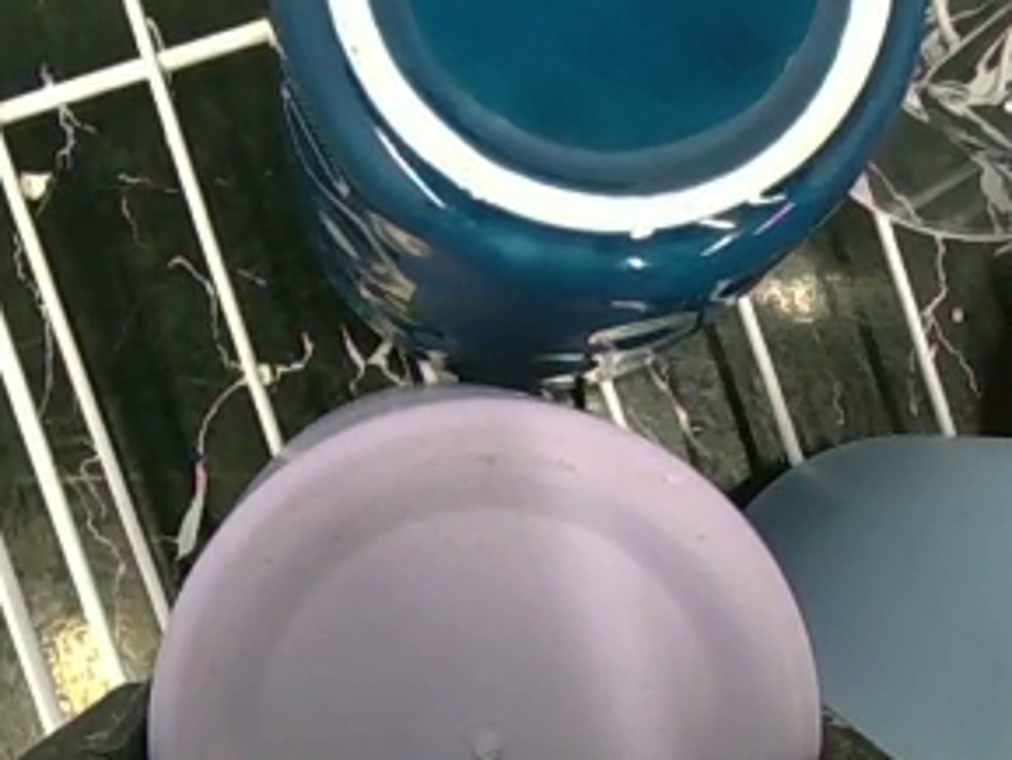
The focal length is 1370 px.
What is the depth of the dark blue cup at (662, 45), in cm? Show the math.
True span ≈ 7.7 cm
Edges: (281, 45), (915, 45)
Span in the image = 915 - 281 = 634 px
Distance from the camera = focal length * true span / span in the image = 1370 * 7.7 / 634 = 16.6 cm
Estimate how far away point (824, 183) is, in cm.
16.5
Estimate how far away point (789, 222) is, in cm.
16.6
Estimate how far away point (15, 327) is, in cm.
26.9
